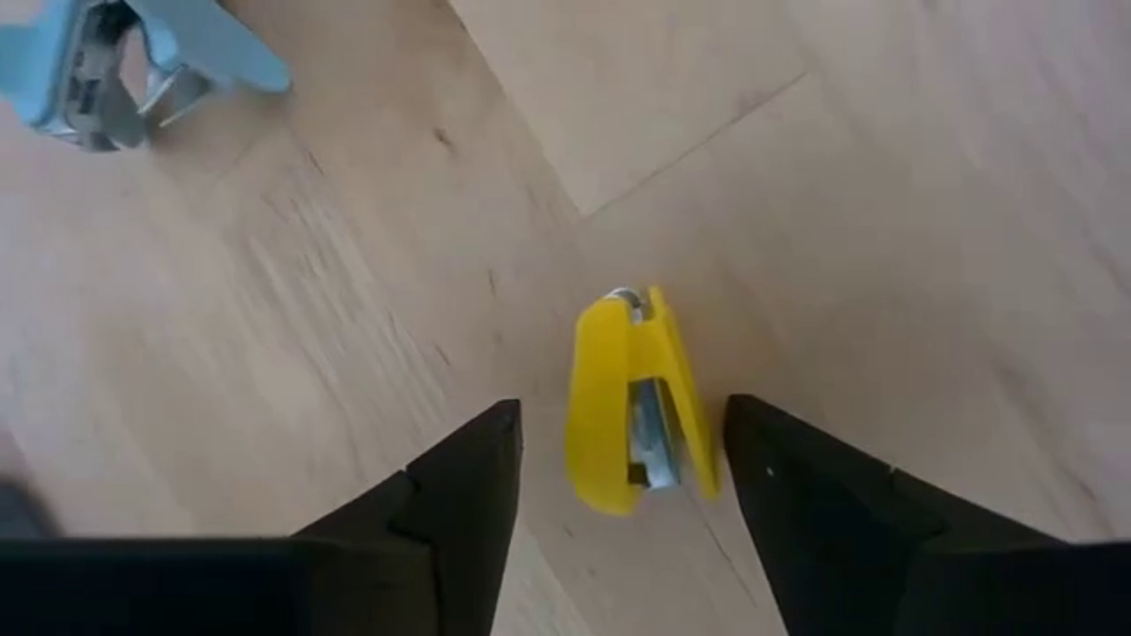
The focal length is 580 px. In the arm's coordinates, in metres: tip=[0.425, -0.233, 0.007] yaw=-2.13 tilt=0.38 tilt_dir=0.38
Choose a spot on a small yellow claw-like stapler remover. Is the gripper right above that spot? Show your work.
Small yellow claw-like stapler remover: pixel (637, 407)
Where the gripper would land: (622, 419)
Offset right in the image: about 0.004 m
Offset up in the image: about 0.005 m
Image right, in the arm's axes = (cos(yaw), sin(yaw)) = (cos(-2.13), sin(-2.13)) = (-0.531, -0.848)
Image up, in the arm's axes = (-sin(yaw), cos(yaw)) = (0.848, -0.531)
Move = offset right * image right + offset up * image up = 0.004 * (-0.531, -0.848) + 0.005 * (0.848, -0.531) = (0.002, -0.006) m
New position = tip + move = (0.425, -0.233) + (0.002, -0.006) = (0.427, -0.239) m
Length of the move = sqrt(0.002^2 + (-0.006)^2) = 0.006 m
Lined up (within 0.02 m)? 0.006 < 0.02, so yes
